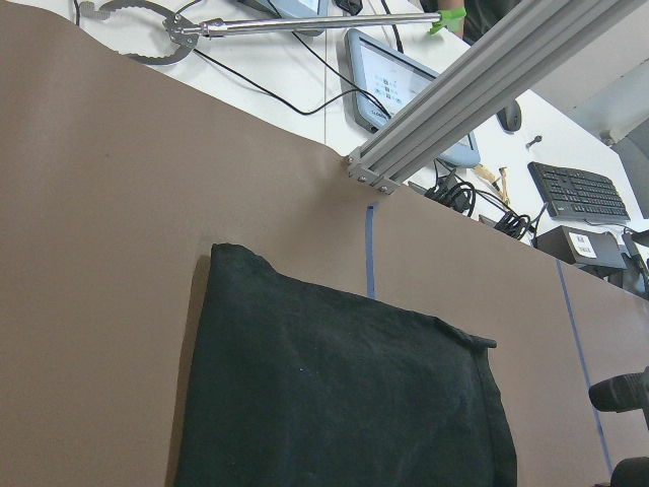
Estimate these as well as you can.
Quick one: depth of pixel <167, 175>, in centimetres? 41.7 centimetres.
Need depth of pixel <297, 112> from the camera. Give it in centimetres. 72.0 centimetres.
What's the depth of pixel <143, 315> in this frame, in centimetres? 35.5 centimetres.
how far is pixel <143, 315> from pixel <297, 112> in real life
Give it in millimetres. 456 millimetres.
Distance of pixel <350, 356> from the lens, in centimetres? 43.9 centimetres.
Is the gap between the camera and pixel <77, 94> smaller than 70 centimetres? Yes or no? Yes.
